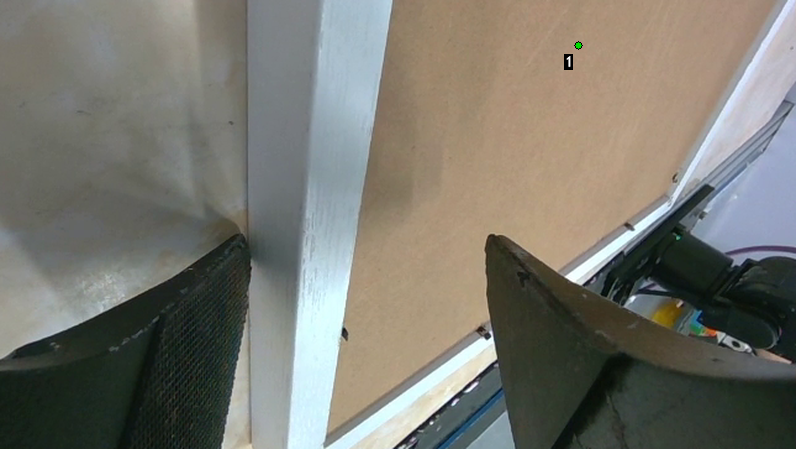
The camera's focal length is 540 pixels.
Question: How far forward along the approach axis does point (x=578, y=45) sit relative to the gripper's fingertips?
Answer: 3.3 inches

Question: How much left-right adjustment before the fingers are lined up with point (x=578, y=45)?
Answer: right 3.0 inches

